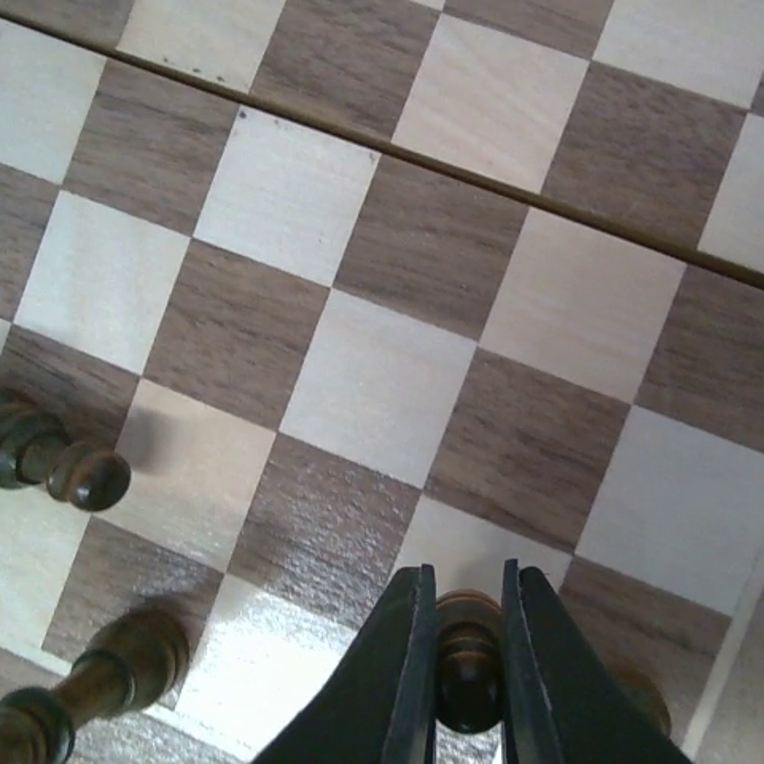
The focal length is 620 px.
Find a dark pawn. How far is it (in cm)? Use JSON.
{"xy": [468, 661], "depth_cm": 8.6}
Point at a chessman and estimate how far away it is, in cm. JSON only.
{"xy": [11, 444], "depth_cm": 11.1}
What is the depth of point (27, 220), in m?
0.13
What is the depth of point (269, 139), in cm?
12.2
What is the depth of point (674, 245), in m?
0.11
